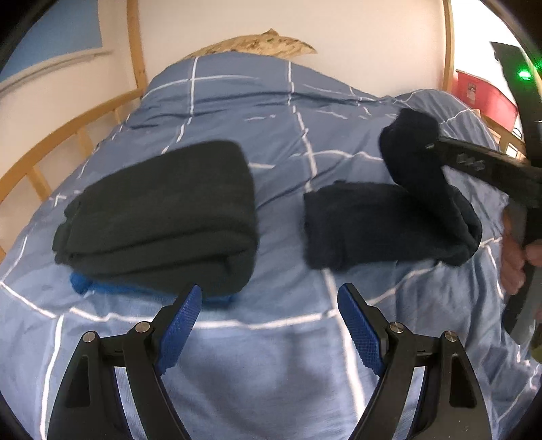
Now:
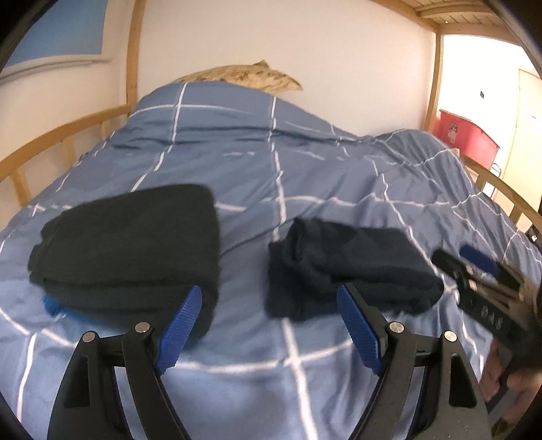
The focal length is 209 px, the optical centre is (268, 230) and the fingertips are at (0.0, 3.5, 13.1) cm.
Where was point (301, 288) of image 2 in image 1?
[339, 240]
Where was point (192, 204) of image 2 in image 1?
[221, 157]
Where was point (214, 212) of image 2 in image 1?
[246, 164]
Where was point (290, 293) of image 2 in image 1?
[330, 244]
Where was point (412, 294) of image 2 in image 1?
[446, 248]
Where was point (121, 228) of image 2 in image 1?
[147, 189]
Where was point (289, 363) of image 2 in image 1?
[333, 315]
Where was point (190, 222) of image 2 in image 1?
[221, 172]
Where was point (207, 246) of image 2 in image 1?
[242, 195]
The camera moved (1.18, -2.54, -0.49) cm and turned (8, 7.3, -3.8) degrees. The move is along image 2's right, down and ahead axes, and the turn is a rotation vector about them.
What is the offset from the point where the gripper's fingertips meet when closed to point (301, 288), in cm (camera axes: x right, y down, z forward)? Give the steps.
Match in image 1: (339, 240)
Lens distortion: too large to triangulate
Estimated depth ~ 23.9 cm
Right of the camera ~ 3.9 cm
Down from the camera ~ 6.9 cm
Offset = (right, down, depth) - fingertips = (3.9, 6.9, 23.9) - (0.0, 3.5, 13.1) = (3.9, 3.4, 10.8) cm
Would closing now pinch that exact spot? no
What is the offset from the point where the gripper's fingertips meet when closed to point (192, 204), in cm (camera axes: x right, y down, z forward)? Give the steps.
Match in image 1: (221, 157)
Lens distortion: too large to triangulate
Estimated depth ~ 22.6 cm
Right of the camera ~ -8.7 cm
Down from the camera ~ -2.9 cm
Offset = (right, down, depth) - fingertips = (-8.7, -2.9, 22.6) - (0.0, 3.5, 13.1) = (-8.7, -6.4, 9.5) cm
Would closing now pinch that exact spot? no
